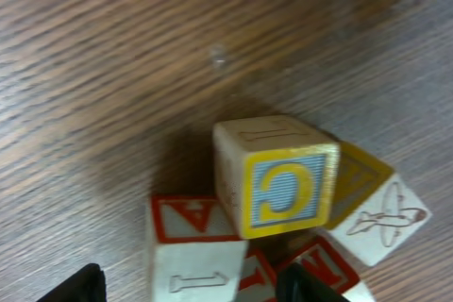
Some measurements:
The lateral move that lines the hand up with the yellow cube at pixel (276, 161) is 2.3 cm right.
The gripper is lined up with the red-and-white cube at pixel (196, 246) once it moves 0.1 cm right and 1.1 cm up.
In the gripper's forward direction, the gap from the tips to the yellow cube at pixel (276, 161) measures 0.6 cm.
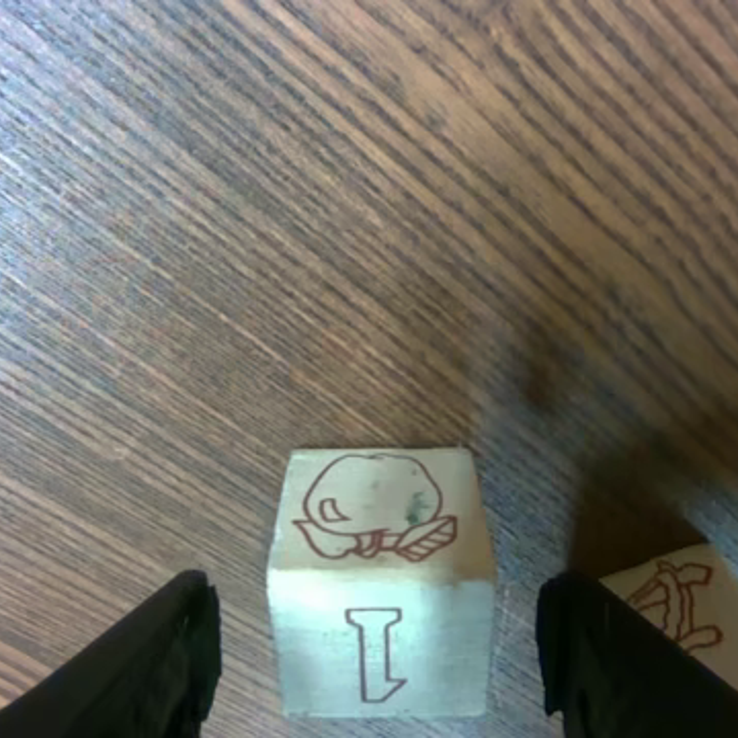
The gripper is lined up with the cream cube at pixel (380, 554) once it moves 0.0 cm left and 1.1 cm up.
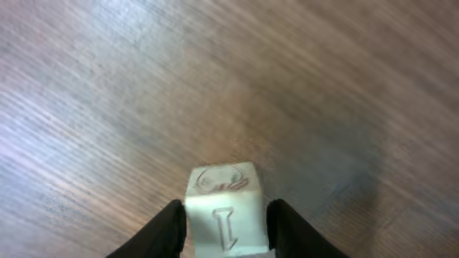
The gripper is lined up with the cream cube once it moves 0.1 cm left and 1.2 cm up.
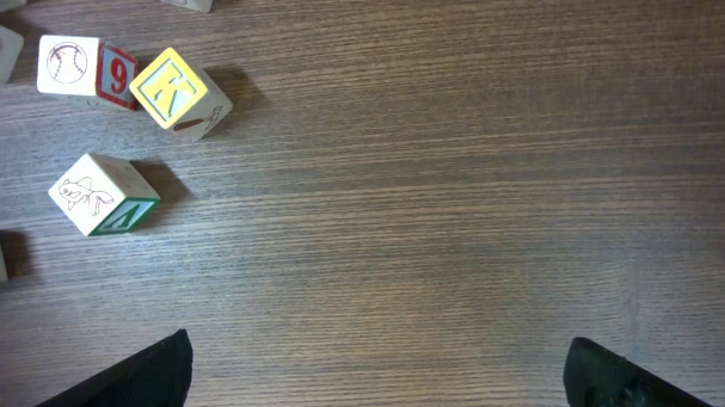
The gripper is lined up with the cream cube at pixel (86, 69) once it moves 14.6 cm left and 5.7 cm up.
